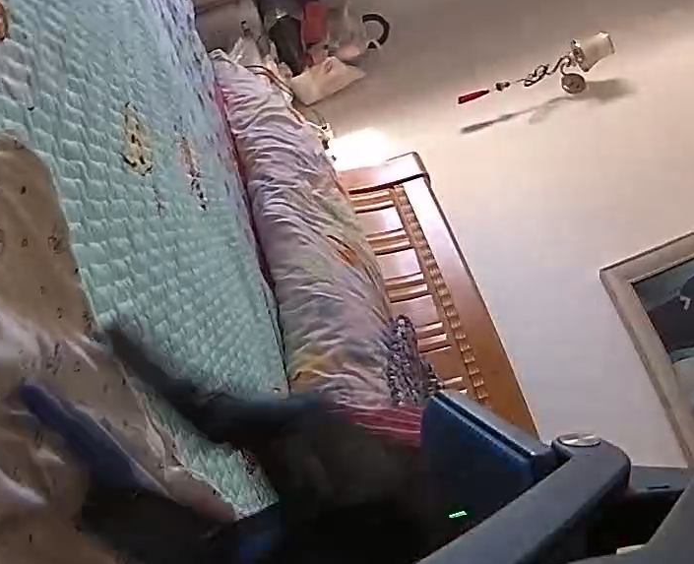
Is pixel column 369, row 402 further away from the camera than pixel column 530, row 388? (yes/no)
No
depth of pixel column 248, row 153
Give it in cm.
Approximately 173 centimeters.
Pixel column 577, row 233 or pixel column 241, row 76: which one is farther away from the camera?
The farther one is pixel column 577, row 233.
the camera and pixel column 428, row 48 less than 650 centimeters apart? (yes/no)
Yes
